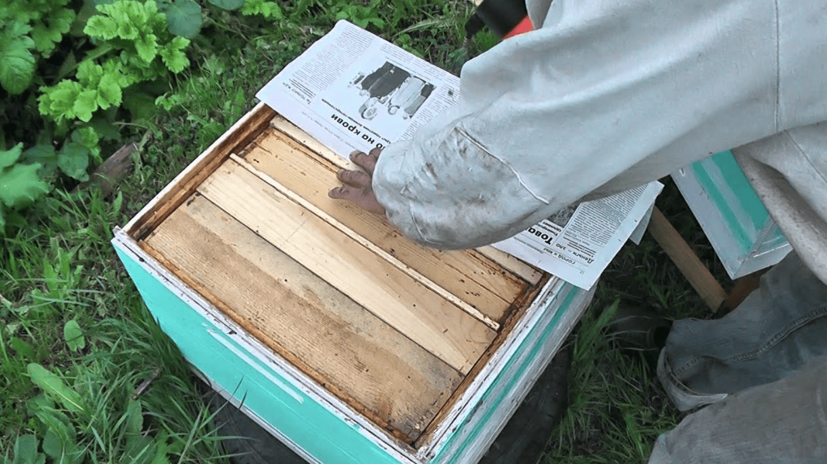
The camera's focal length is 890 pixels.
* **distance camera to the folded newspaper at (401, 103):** 4.6 ft
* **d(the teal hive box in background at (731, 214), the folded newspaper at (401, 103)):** 1.8 ft
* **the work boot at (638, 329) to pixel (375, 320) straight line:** 2.0 ft
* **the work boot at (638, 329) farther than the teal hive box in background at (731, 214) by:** 0.7 ft
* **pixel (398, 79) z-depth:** 4.7 ft
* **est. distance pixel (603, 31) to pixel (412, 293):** 1.7 ft
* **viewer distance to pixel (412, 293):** 4.1 ft
